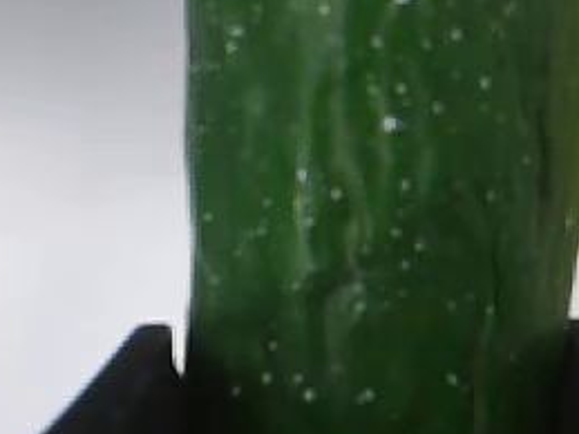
**Question:** how much behind the point at 571,383 is the point at 88,327
I need it in cm.
**Answer:** 10.0

**Question:** Looking at this photo, is the point at 457,16 or the point at 30,374 farther from where the picture was taken?
**Answer:** point at 30,374

**Question:** From the camera, how far is the cucumber @ 376,119 in cm?
**Answer:** 9.1

**Question:** Estimate the camera's range to the point at 63,298. I need it in cm.
**Answer:** 20.1

**Question:** Estimate how far the point at 457,16 lies from the cucumber @ 376,119 in the physical scene. I need it in cm.
**Answer:** 1.1

